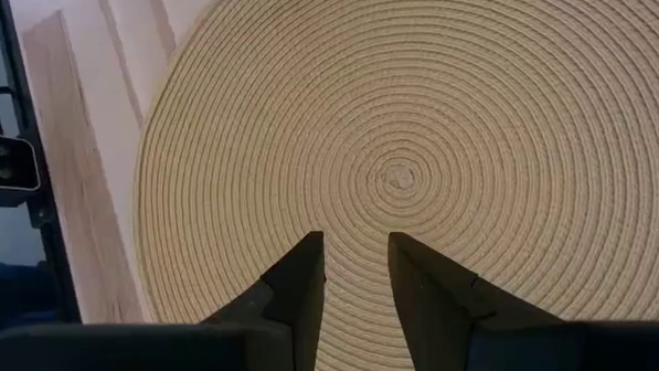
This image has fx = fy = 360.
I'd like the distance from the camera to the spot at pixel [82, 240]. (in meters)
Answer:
The depth is 0.264 meters.
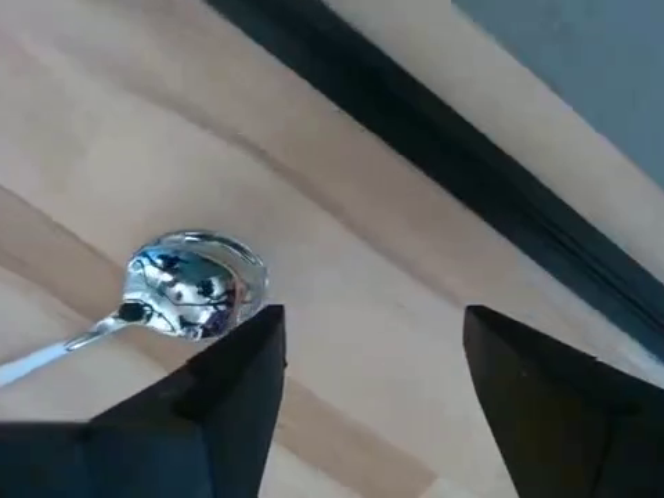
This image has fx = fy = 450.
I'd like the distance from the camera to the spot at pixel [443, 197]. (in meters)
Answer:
The depth is 0.159 meters.
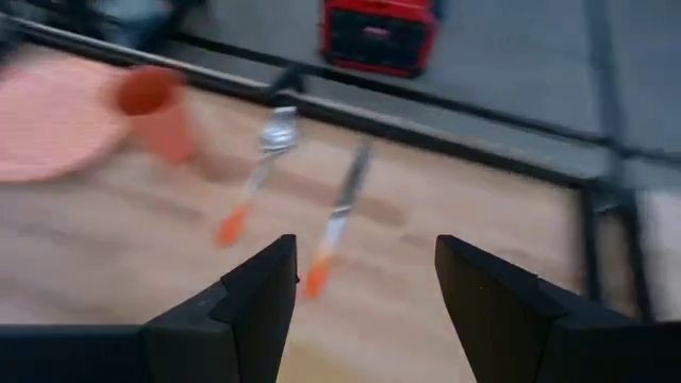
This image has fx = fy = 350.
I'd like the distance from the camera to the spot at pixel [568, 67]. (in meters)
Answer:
The depth is 1.901 meters.
